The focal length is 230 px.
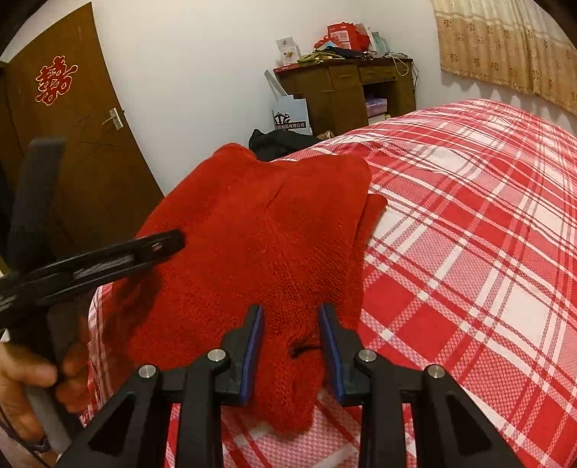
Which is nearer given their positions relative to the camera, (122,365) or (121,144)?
(122,365)

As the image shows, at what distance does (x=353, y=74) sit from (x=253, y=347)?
1.704 m

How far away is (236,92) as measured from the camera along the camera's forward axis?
4.863 ft

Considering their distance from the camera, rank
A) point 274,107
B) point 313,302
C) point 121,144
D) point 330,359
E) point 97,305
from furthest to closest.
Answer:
point 274,107
point 121,144
point 97,305
point 313,302
point 330,359

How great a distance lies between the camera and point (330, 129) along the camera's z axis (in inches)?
58.24

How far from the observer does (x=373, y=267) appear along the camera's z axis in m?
0.159

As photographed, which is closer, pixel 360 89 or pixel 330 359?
pixel 330 359

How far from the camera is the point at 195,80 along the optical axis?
1.288 meters

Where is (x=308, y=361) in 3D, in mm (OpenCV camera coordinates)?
(9, 55, 90)

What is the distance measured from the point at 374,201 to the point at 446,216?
0.072 meters

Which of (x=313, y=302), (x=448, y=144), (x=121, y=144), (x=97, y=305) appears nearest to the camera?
(x=313, y=302)

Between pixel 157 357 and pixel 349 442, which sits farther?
pixel 157 357

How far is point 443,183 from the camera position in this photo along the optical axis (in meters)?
0.214

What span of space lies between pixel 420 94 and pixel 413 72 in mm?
234

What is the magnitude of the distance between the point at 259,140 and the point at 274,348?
1690 mm

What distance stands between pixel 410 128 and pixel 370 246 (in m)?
0.311

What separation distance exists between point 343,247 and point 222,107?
68.38 inches

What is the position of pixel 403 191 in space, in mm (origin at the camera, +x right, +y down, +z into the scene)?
(118, -45, 217)

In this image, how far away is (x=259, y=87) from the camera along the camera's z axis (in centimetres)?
154.4

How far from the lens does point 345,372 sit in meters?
0.065

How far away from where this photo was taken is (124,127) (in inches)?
41.49

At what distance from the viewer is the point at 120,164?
113.2 centimetres

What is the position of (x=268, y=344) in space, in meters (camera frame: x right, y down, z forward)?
(-0.009, 0.048, 0.094)
